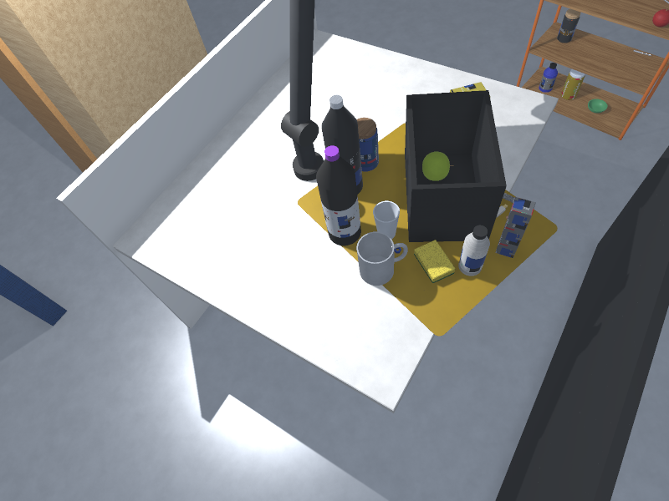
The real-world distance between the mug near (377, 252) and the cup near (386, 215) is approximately 0.103 metres.
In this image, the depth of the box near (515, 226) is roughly 1.042 metres.
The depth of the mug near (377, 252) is 1.173 metres.
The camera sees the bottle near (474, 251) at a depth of 1.040 metres.
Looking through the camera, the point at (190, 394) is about 1.684 metres away.
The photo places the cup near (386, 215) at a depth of 1.195 metres.
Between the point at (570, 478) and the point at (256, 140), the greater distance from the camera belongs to the point at (256, 140).
